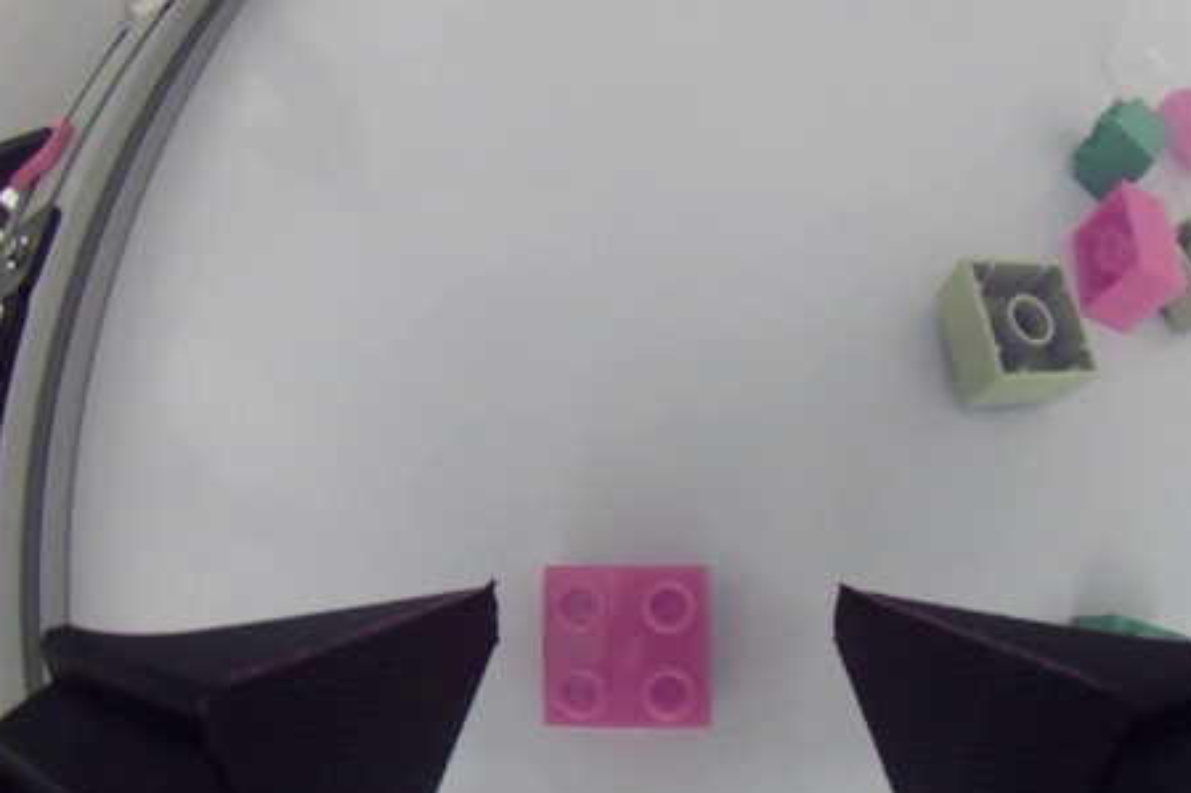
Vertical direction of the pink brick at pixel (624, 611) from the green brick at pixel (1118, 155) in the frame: down
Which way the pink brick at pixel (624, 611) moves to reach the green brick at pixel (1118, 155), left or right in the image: right.
